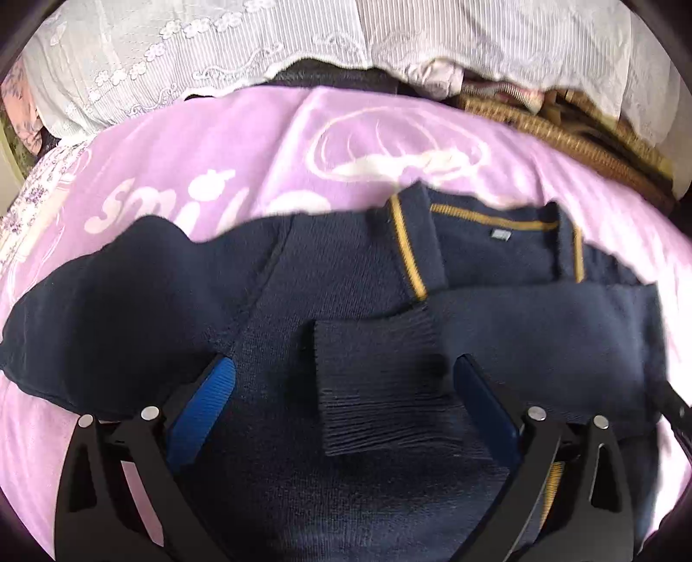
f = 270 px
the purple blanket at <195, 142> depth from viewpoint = 21.5 centimetres
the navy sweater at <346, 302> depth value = 13.1 centimetres
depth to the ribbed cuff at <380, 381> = 10.9 centimetres
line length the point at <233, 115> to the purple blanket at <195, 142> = 6.1 centimetres
